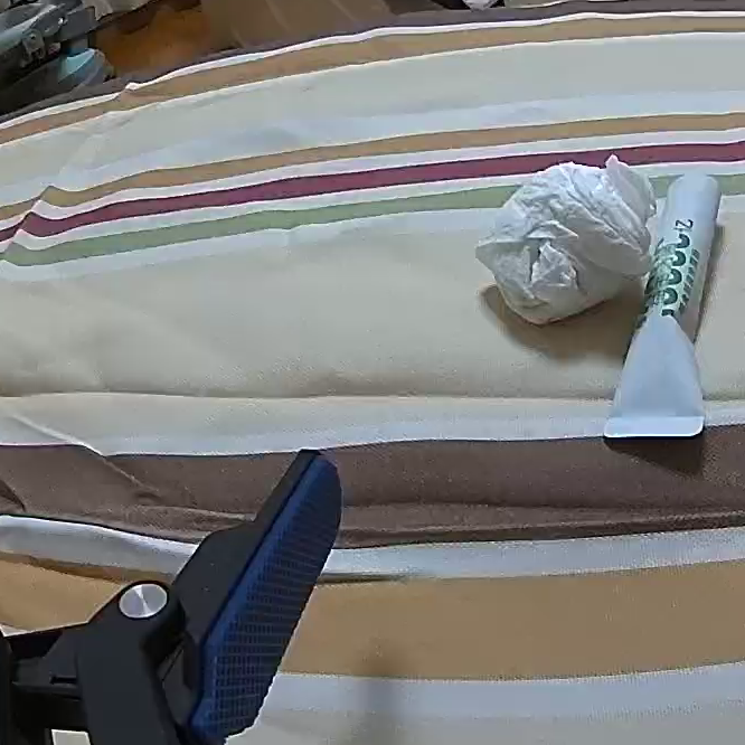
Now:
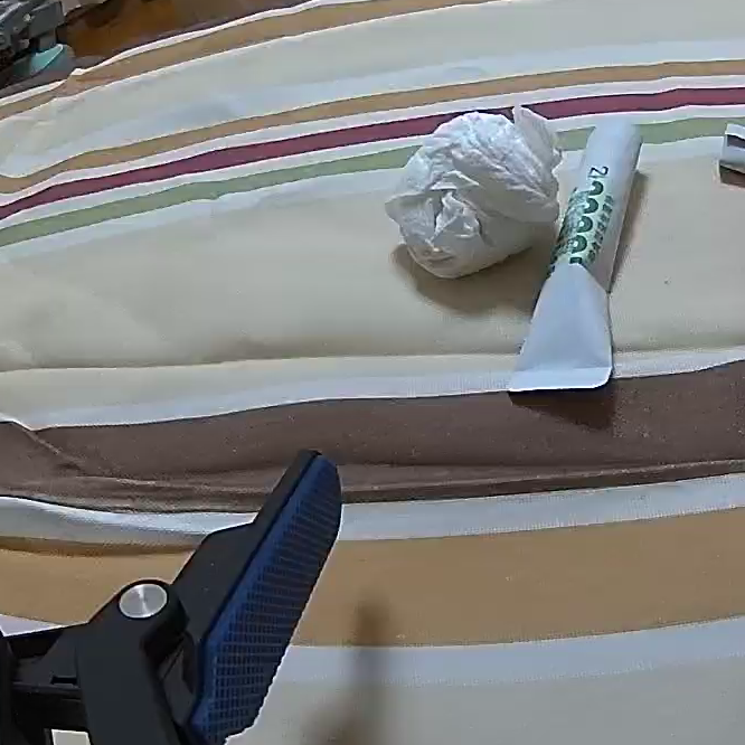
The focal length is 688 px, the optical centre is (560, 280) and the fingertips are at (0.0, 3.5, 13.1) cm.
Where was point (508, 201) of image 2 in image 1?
[605, 254]
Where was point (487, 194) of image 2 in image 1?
[585, 245]
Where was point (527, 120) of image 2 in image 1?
[621, 172]
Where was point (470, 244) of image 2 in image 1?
[565, 292]
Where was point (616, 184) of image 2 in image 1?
[700, 236]
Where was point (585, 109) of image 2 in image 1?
[660, 157]
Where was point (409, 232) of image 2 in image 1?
[504, 277]
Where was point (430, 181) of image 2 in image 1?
[527, 229]
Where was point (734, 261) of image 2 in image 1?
out of view
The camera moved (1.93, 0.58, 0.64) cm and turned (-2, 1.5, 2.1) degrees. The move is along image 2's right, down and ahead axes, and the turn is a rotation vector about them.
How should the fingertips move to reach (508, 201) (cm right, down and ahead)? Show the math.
In image 1: (605, 254)
Lens distortion: small
With the camera's turn undone = (605, 254) rotated by (2, -1.5, -2.1) degrees = (586, 229)
Disparity in x = 586 - 508 = 78 px
Pixels from centre = 586 - 560 = 26 px
Depth = (focal length × move right - pixels from centre × move ahead) / disparity = (688 × 1.93 - 26 × 0.64) / 78 = (1327.84 - 16.64) / 78 = 1311.2 / 78 = 16.8 cm
Right of the camera = (x - centre x) × depth / focal length = (508 - 560) × 16.8 / 688 = -1.3 cm
Down from the camera = (y - centre y) × depth / focal length = (201 - 280) × 16.8 / 688 = -1.9 cm
Offset = (right, down, depth) - fingertips = (-1.3, -1.9, 16.8) - (0.0, 3.5, 13.1) = (-1.3, -5.4, 3.7) cm
Would the fingertips close on that exact spot? no
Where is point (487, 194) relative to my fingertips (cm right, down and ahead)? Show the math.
In image 1: (585, 245)
Lens distortion: small
With the camera's turn undone = (585, 245) rotated by (2, -1.5, -2.1) degrees = (565, 220)
Disparity in x = 565 - 487 = 78 px
Pixels from centre = 565 - 560 = 5 px
Depth = (focal length × move right - pixels from centre × move ahead) / disparity = (688 × 1.93 - 5 × 0.64) / 78 = (1327.84 - 3.2) / 78 = 1324.64 / 78 = 17.0 cm
Right of the camera = (x - centre x) × depth / focal length = (487 - 560) × 17.0 / 688 = -1.8 cm
Down from the camera = (y - centre y) × depth / focal length = (194 - 280) × 17.0 / 688 = -2.1 cm
Offset = (right, down, depth) - fingertips = (-1.8, -2.1, 17.0) - (0.0, 3.5, 13.1) = (-1.8, -5.6, 3.9) cm
Would the fingertips close on that exact spot? no
